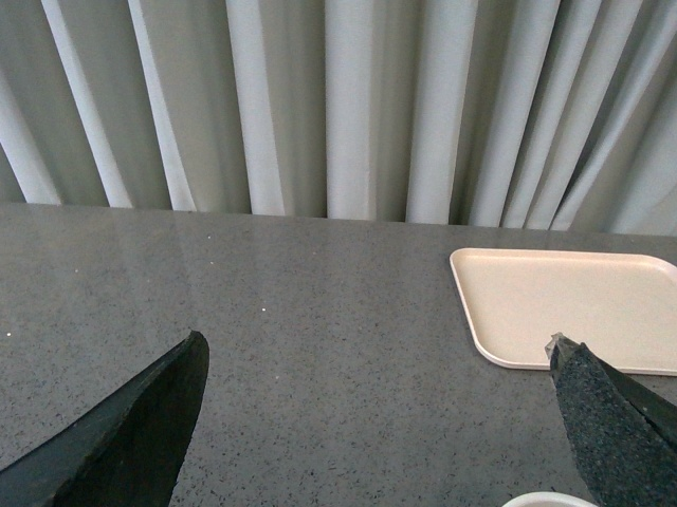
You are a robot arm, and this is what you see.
Query: Check whether the distance from the camera to pixel (x=284, y=254) is below 10 in. Write 1 for yes and 0 for no.
Result: 0
Query: Could you estimate how much farther the plate located at (x=571, y=306) is from the camera than pixel (x=625, y=435)? No need to be exact.
Result: 17 in.
Query: what depth is pixel (x=432, y=246) at
No need to be exact.
Result: 25 in.
Query: Quick one: pixel (x=212, y=133) or pixel (x=180, y=439), which is farther out from the camera?
Result: Pixel (x=212, y=133).
Query: Let me know the depth of pixel (x=447, y=249). No need to be exact.
Result: 24 in.
Query: What depth does the camera see pixel (x=601, y=244) at? No need to be exact.
Result: 25 in.
Query: How far are the plate located at (x=571, y=306) and pixel (x=601, y=244) from each other? No need to be exact.
Result: 8 in.
